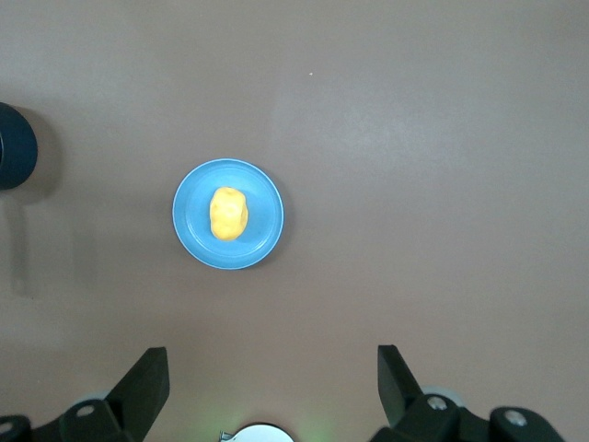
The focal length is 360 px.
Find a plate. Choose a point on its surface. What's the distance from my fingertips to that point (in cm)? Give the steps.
Where the fingertips would meet: at (273, 352), depth ≈ 16.4 cm
Plate: at (246, 250), depth ≈ 65.7 cm
Ahead = object depth − fingertip depth = 65.7 − 16.4 = 49.3 cm
Right of the fingertips ≈ -8.2 cm
Down from the fingertips ≈ -0.7 cm
Straight-line distance = √(ahead² + right² + down²) = √(49.3² + (-8.2)² + (-0.7)²) = 50.0 cm
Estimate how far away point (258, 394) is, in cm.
71.8
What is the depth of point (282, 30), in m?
0.603
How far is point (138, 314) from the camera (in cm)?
70.0
